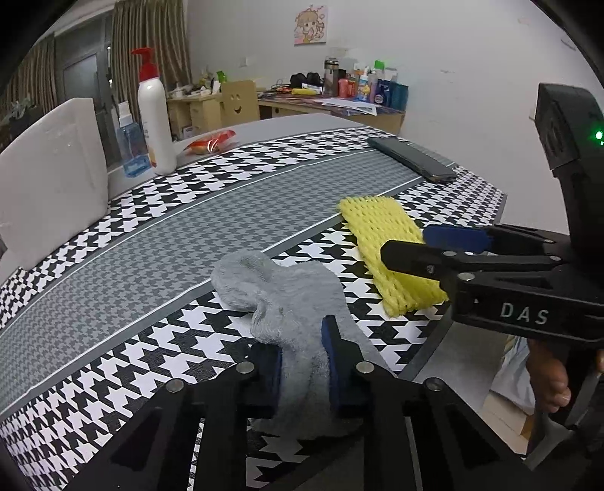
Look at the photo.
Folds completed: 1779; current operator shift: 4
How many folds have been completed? 1779 folds
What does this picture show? A black gripper is at a grey piece of fabric on a patterned table, with a second gripper beside a yellow mesh item.
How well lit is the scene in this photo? The scene is evenly and brightly lit, so things on the table are easy to see.
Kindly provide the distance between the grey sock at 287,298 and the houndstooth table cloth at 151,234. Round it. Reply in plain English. Straight-line distance, the grey sock at 287,298 to the houndstooth table cloth at 151,234: 15 cm.
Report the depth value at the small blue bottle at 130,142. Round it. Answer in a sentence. In camera coordinates, the small blue bottle at 130,142 has a depth of 25 cm.
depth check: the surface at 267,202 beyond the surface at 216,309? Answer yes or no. yes
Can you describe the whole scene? Two black grippers reach over a table with a black, white and grey patterned cover, where a grey cloth item and a yellow mesh item lie. A white bottle with a red pump, a clear bottle with blue liquid and a dark flat device are also on the table. Behind it are a cluttered desk, a pale wall with a cartoon picture, and curtains.
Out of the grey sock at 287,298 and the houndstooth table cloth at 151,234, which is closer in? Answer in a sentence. Of the grey sock at 287,298 and the houndstooth table cloth at 151,234, the shallower in depth is the grey sock.
